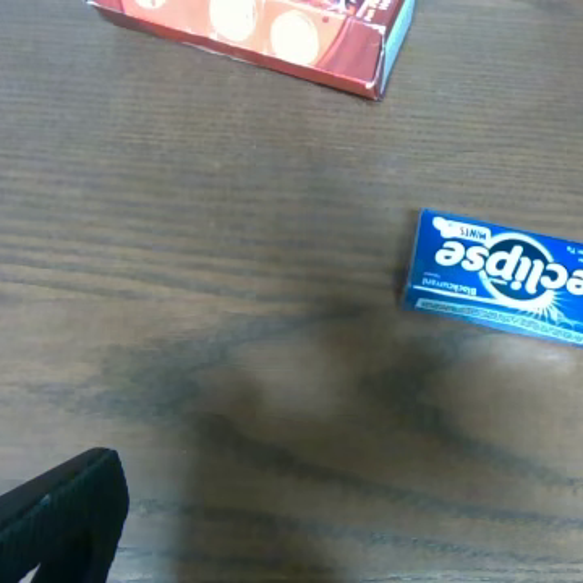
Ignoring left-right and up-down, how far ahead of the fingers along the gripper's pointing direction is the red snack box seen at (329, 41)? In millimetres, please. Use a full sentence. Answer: The gripper's remaining advance to be level with the red snack box seen at (329, 41) is 181 millimetres.
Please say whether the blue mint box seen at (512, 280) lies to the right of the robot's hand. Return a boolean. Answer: True
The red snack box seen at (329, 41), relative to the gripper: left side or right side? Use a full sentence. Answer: To reach the red snack box seen at (329, 41), the hand has to go left.
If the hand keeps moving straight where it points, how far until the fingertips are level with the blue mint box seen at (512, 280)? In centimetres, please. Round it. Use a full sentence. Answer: The approach-axis offset between the TCP and the blue mint box seen at (512, 280) is 11 centimetres.
